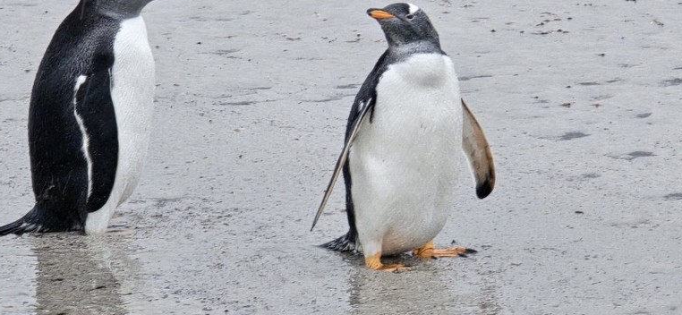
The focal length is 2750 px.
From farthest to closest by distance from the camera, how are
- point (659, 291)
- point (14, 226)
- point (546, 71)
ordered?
point (546, 71), point (14, 226), point (659, 291)

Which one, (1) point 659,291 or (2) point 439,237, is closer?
(1) point 659,291

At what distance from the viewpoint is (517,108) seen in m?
12.2

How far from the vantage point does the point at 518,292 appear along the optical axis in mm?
7934

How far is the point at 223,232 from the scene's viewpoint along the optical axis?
926 cm

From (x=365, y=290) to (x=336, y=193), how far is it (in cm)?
227

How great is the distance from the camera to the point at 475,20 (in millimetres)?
15427

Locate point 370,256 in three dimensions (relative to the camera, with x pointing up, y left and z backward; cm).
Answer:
(-31, -9, -860)

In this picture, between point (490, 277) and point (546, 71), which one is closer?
point (490, 277)

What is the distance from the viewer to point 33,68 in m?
14.4

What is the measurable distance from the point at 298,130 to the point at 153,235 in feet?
8.78

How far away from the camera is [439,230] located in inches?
344

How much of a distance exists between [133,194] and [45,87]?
1.09 m

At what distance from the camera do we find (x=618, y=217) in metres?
9.27

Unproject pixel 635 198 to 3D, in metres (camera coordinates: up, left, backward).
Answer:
(-0.14, -1.03, -9.66)

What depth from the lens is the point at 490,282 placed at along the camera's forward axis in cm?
814

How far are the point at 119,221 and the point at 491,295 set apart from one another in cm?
211

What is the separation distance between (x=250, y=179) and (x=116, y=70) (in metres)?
1.35

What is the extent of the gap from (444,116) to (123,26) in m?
1.50

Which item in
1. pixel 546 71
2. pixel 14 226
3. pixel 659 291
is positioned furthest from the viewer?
pixel 546 71

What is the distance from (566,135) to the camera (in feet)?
37.0

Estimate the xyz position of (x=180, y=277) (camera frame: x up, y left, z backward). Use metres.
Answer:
(-0.37, 0.49, -8.34)
